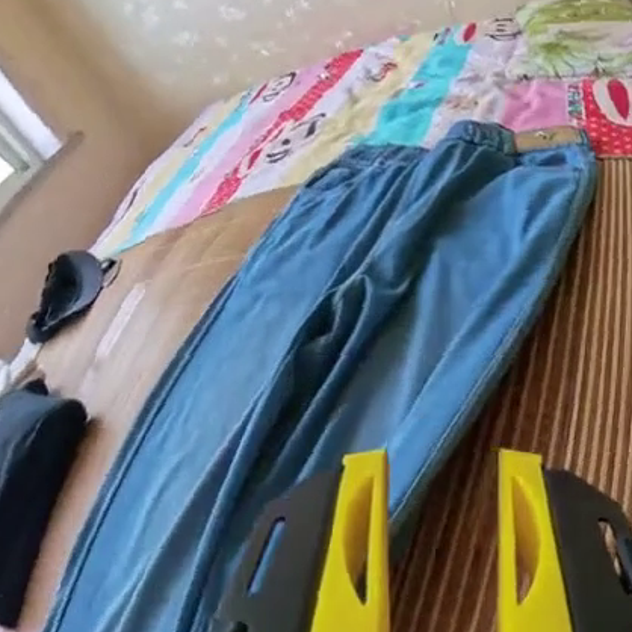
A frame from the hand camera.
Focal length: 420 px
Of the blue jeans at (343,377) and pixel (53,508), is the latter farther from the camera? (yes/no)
Yes.
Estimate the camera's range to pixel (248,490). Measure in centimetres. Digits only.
36
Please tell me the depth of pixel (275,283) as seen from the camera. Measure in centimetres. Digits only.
54
